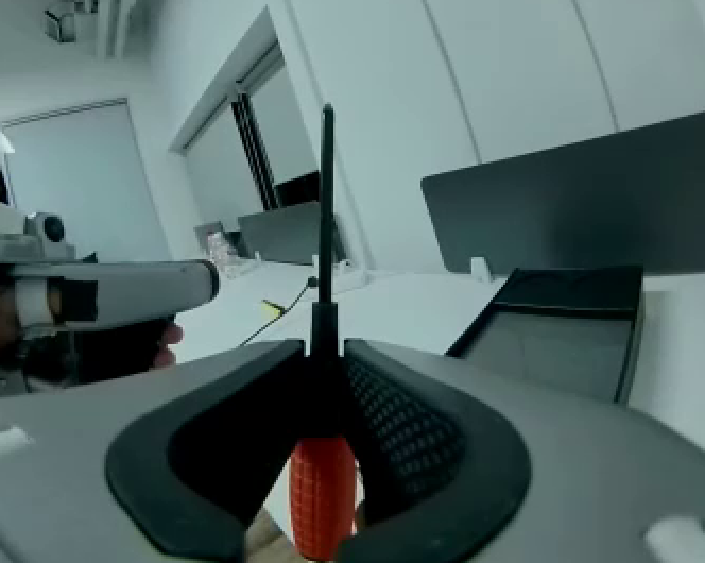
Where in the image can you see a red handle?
(315, 493)

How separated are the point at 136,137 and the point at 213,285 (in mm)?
3103

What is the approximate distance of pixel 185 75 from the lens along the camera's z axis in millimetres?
1680

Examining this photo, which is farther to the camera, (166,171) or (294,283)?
(166,171)

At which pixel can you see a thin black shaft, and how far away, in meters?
(325, 222), 0.117 meters

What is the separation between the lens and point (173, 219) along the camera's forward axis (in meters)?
2.618

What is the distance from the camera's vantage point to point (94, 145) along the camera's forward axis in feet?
6.926

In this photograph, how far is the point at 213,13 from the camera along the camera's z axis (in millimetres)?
1166

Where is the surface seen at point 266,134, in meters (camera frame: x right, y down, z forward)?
(-0.476, -0.793, 1.588)

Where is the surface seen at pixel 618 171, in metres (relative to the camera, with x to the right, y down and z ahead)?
(0.423, -0.142, 0.409)

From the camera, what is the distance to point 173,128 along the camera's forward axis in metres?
2.265

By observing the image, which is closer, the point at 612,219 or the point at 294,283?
the point at 612,219

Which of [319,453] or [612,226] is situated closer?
[319,453]

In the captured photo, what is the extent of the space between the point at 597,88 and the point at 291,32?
939 mm

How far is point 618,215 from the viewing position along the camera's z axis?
444mm

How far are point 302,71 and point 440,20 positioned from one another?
53.2cm

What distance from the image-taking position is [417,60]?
0.656m

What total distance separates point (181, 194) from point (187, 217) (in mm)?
228

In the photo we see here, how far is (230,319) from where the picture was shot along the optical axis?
0.978 meters
